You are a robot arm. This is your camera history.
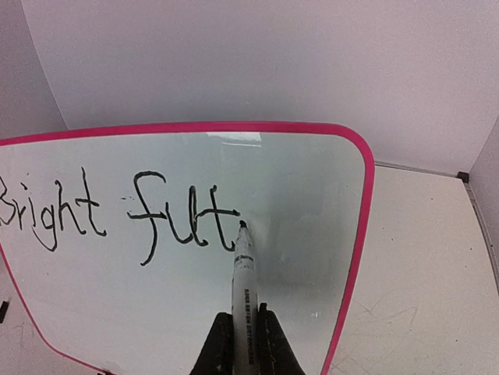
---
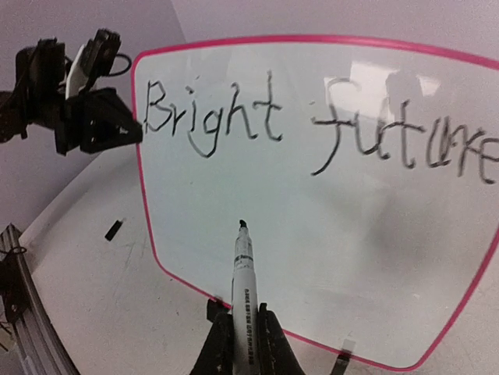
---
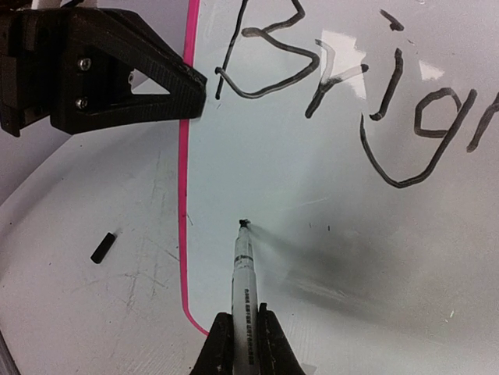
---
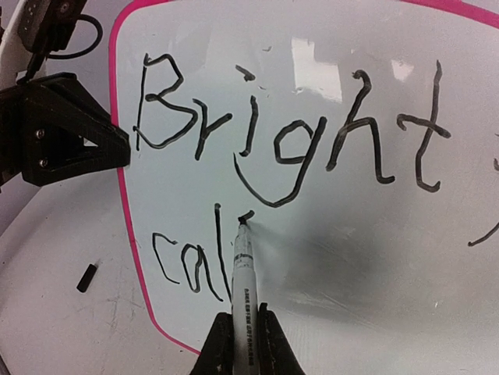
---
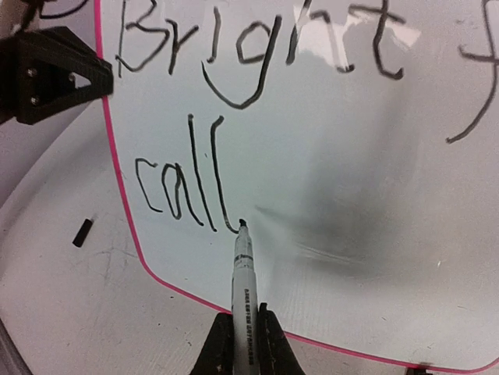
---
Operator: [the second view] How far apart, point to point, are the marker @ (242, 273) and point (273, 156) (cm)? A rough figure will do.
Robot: 11 cm
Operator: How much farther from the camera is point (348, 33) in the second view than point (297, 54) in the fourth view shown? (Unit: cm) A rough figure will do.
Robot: 37 cm
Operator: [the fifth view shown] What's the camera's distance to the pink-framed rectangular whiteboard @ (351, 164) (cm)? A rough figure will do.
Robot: 12 cm
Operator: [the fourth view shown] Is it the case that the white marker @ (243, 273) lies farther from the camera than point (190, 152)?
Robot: no
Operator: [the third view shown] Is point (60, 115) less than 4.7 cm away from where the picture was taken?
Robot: no
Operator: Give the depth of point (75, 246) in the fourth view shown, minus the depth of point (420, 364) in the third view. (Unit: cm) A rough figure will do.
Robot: 24 cm
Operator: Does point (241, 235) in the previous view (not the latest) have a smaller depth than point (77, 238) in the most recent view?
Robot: yes
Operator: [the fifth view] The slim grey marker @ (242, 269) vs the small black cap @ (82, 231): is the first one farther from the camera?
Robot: no
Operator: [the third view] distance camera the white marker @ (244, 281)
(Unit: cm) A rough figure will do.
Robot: 10 cm
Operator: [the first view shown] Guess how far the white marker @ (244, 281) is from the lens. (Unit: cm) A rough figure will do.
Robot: 10 cm
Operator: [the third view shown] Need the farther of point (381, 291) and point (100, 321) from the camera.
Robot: point (100, 321)
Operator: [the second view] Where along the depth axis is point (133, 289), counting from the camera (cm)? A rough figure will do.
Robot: 37 cm
